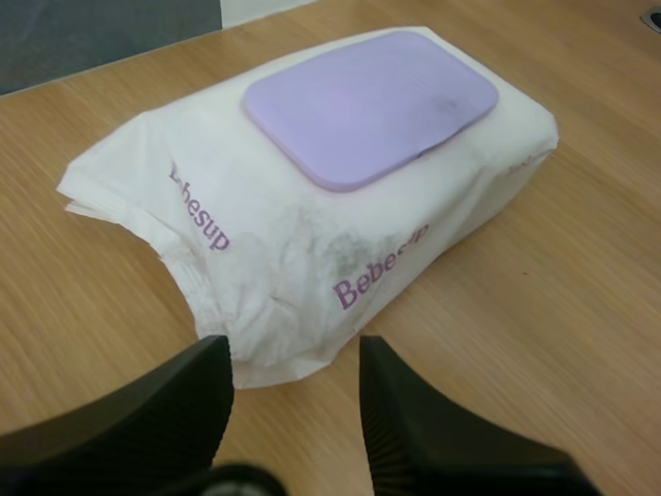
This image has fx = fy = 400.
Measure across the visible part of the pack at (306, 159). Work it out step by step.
Actual span: about 11.9 cm
Edge pixels: (233, 78), (413, 278)
Span in the image = sqrt((413 - 233)^2 + (278 - 78)^2) = 269 px
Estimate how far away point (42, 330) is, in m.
0.170
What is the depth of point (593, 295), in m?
0.232
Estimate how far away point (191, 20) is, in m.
0.284
